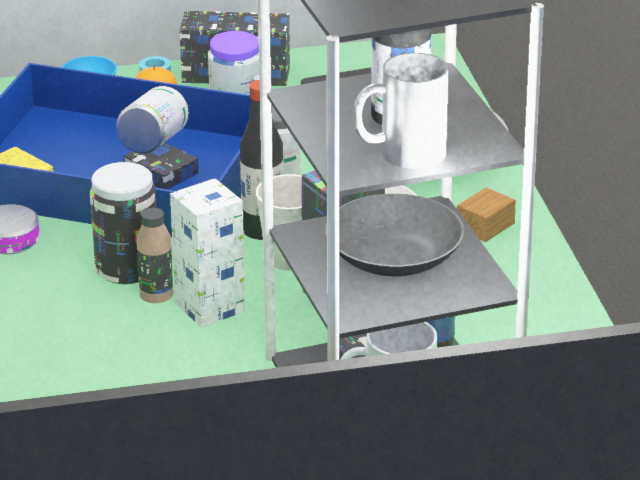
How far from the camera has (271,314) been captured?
2994mm

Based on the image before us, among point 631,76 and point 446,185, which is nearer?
point 446,185

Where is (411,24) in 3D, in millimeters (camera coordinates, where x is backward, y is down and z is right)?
(-2547, -235, 100)

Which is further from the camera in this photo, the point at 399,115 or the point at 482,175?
the point at 482,175

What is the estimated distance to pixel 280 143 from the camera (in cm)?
322.6

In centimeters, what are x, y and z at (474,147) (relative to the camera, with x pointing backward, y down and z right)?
(-270.8, -10.7, 17.9)

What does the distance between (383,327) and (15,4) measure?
129.9 cm

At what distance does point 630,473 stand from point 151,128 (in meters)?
0.954

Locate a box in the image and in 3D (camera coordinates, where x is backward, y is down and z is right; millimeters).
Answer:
(166, 165), at (-3402, -109, -224)

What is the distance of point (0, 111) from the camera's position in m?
3.491

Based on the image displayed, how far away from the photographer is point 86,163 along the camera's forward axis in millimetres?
3462

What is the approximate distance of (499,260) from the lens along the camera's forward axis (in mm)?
3236

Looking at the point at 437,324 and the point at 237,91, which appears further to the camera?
the point at 237,91

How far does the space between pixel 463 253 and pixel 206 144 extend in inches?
29.10

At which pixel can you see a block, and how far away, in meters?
[488, 213], 3.261 meters

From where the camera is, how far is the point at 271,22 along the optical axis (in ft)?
11.970

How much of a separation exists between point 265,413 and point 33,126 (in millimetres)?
1059

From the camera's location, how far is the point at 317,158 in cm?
268.8

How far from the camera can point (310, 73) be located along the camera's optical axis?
370.6cm
